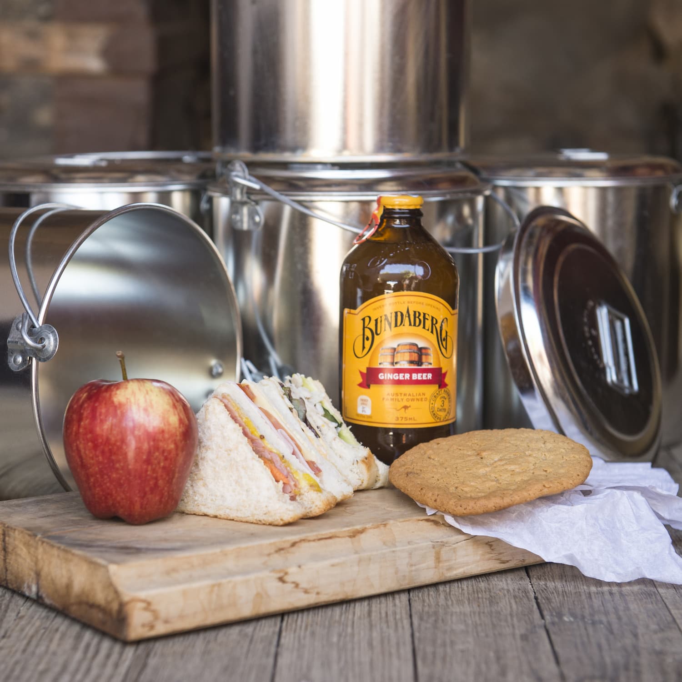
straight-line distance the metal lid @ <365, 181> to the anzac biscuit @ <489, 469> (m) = 0.23
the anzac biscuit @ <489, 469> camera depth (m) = 0.90
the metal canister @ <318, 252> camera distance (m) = 1.03
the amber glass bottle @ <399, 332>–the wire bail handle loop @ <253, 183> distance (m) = 0.15
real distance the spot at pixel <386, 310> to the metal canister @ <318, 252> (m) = 0.10
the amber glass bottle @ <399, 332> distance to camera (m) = 0.95
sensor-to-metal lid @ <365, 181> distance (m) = 1.03
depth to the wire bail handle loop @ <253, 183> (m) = 1.02
